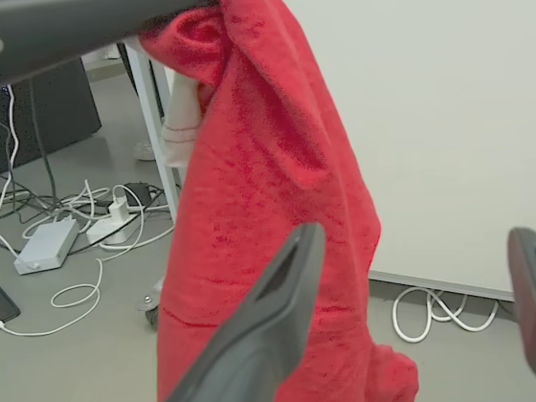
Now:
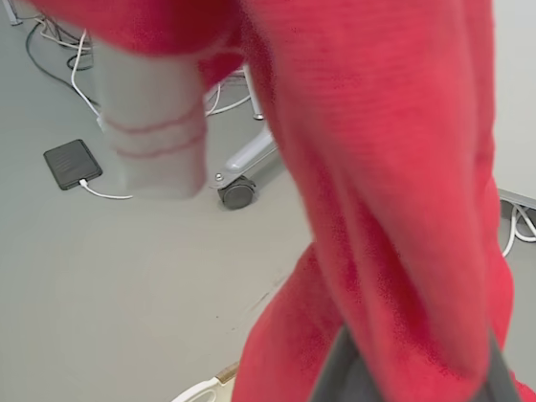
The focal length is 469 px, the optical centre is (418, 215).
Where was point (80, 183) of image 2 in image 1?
out of view
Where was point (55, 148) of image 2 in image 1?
out of view
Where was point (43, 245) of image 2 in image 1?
out of view
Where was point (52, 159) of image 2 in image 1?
out of view
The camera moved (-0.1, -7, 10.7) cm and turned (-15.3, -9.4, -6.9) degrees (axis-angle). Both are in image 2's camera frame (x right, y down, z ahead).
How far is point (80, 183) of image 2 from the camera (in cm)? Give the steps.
Match in image 1: out of view, so can't triangulate
Estimated depth ≈ 93.6 cm
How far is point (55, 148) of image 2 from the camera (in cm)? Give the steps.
Match in image 1: out of view, so can't triangulate
Estimated depth ≈ 101.5 cm
